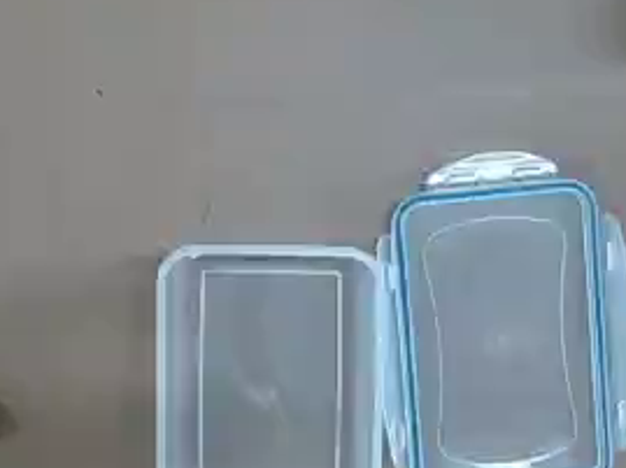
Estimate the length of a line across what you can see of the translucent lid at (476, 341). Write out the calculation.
Real span ≈ 12.5 cm
Endpoints: (402, 345), (602, 335)
Span in pixels = √((602 − 402)² + (345 − 335)²) = 200 px
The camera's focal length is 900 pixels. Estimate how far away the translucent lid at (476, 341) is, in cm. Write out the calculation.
Distance = focal length × real span ÷ span in pixels = 900 × 12.5 ÷ 200 = 56.2 cm
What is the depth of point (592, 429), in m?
0.571
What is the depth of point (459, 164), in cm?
56.7
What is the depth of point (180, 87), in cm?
56.7
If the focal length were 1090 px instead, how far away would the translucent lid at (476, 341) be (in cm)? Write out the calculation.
Distance = focal length × real span ÷ span in pixels = 1090 × 12.5 ÷ 200 = 68.1 cm
